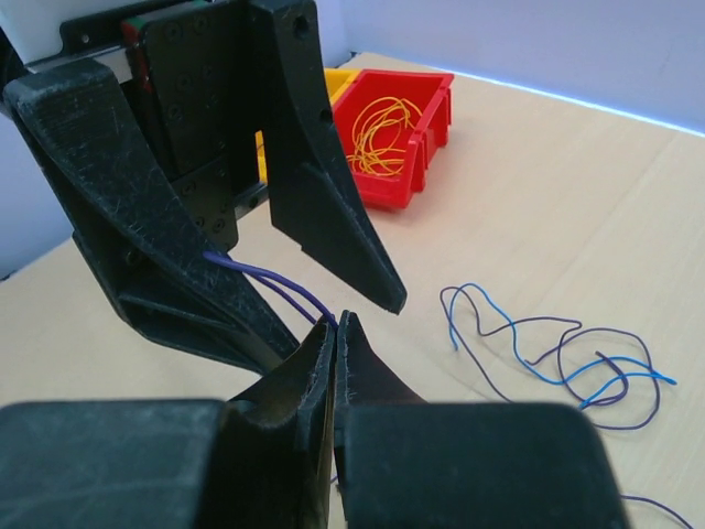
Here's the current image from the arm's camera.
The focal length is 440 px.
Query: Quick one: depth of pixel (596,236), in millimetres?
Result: Looks like 415 millimetres.
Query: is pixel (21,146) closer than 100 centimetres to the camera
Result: Yes
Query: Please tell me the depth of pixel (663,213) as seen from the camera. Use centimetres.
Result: About 41.9 centimetres from the camera.
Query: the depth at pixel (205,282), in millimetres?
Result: It's roughly 129 millimetres from the lens.
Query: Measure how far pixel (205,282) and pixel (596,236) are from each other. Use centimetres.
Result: I'd say 39.9 centimetres.
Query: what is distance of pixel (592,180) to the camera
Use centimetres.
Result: It's roughly 46.5 centimetres from the lens.
